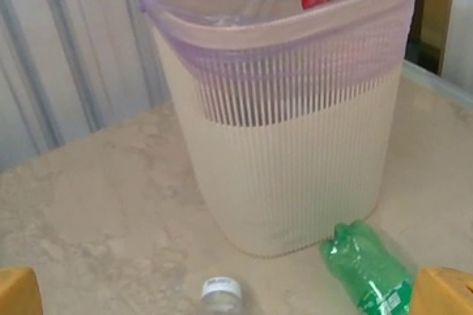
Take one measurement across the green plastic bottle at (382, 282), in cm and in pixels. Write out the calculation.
True span ≈ 5.7 cm
Opposite edges: (357, 303), (404, 266)
Span in the image = √((404 - 357)² + (303 - 266)²) = 60 px
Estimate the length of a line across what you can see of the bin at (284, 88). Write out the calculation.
True span ≈ 22.4 cm
Opposite edges: (178, 113), (405, 42)
Span in the image = √((405 - 178)² + (113 - 42)²) = 238 px
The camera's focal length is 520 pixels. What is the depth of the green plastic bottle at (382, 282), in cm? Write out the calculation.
Depth = focal length × true span / span in the image = 520 × 5.7 / 60 = 49.4 cm
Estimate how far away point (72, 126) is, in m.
0.872
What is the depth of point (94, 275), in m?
0.590
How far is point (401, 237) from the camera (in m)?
0.580
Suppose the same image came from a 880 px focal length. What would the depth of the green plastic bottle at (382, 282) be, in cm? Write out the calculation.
Depth = focal length × true span / span in the image = 880 × 5.7 / 60 = 83.6 cm
